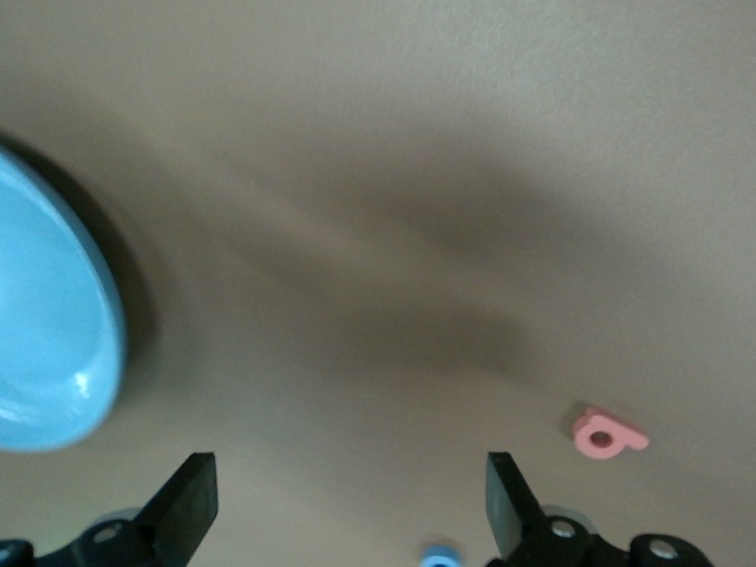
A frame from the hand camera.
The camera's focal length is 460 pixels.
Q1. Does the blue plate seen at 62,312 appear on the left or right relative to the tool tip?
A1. Left

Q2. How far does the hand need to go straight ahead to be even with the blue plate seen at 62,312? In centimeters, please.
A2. 9.9 centimeters

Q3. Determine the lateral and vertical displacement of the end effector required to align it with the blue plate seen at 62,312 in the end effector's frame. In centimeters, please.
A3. Left by 17.3 centimeters and up by 4.0 centimeters

